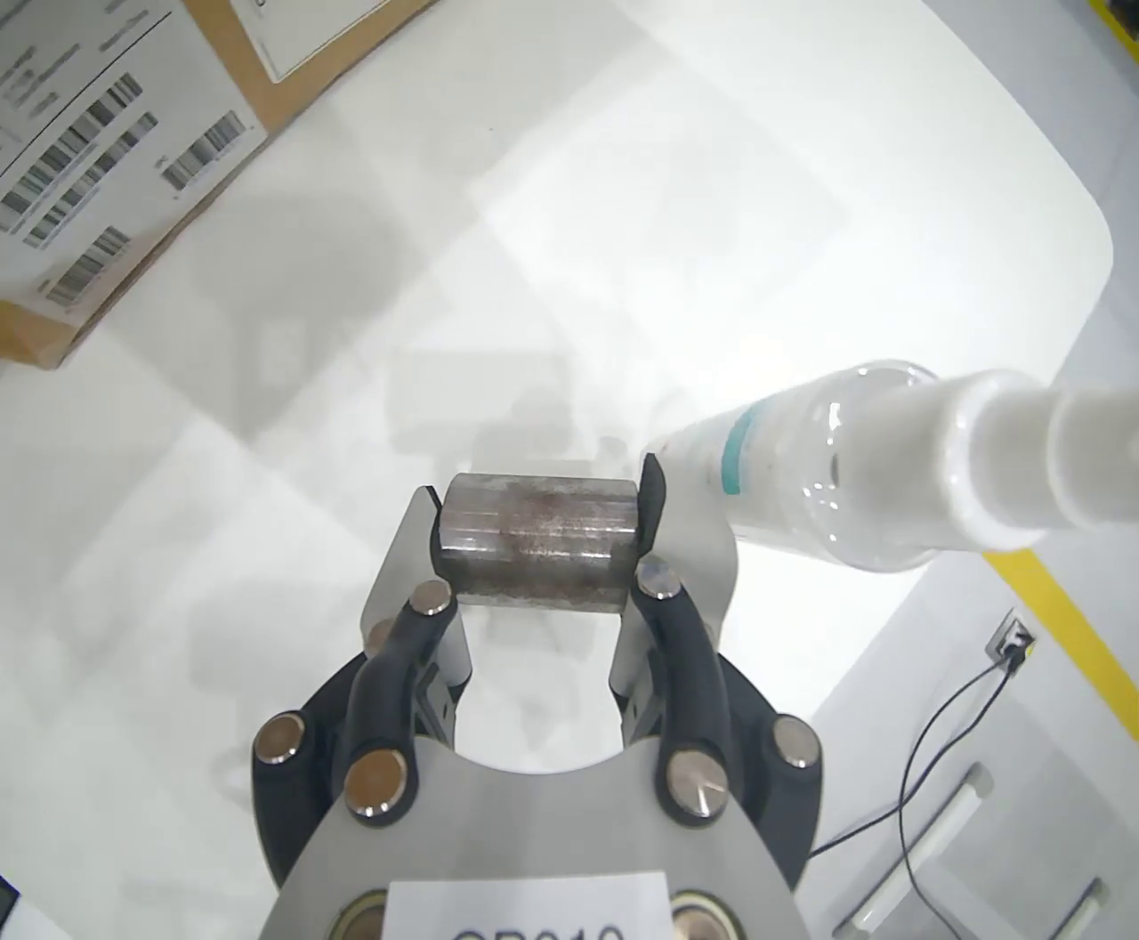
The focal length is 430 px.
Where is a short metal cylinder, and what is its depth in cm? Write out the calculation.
Position in the image: (555, 543)
Opposite edges: (439, 536), (635, 547)
Apparent size = √((635 - 439)² + (547 - 536)²) = 196 px
Real size ≈ 4.5 cm
Distance from the camera = focal length · real size / apparent size = 430 · 4.5 / 196 = 9.9 cm
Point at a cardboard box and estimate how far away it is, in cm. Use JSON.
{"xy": [132, 109], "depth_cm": 11.3}
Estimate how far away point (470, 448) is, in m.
0.165
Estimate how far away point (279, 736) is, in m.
0.066
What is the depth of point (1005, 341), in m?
0.182
